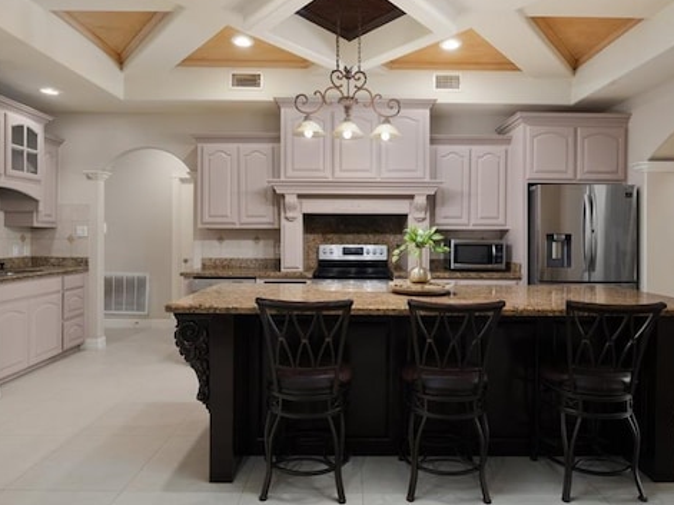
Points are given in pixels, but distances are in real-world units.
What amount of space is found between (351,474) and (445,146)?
11.5ft

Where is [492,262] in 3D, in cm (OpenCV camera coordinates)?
(155, 10, 499)

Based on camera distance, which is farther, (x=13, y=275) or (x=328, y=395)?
(x=13, y=275)

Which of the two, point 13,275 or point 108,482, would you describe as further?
point 13,275

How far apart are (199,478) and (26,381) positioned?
2613 mm

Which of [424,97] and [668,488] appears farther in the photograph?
[424,97]

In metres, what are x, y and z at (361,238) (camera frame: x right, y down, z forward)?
(0.27, -0.16, 5.44)

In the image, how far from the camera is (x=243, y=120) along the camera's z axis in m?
5.51

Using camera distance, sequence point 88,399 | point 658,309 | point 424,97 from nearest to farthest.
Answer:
1. point 658,309
2. point 88,399
3. point 424,97

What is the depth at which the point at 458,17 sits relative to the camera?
142 inches

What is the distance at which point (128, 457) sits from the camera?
2.90m

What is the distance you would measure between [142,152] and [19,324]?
10.3ft

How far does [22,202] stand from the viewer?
5.23 metres

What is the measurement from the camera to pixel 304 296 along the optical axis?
9.09ft

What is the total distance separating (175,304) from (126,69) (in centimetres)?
325

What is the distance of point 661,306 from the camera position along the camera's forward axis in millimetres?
2204

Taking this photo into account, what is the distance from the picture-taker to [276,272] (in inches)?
200

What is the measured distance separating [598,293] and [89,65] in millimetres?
4314

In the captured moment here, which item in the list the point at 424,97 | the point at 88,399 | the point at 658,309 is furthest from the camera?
the point at 424,97

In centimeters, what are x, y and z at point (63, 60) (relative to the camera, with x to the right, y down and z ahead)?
(-211, -149, 399)

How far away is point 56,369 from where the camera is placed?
4.80m

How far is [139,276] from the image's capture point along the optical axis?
6.88 metres

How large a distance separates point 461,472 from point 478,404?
317 mm
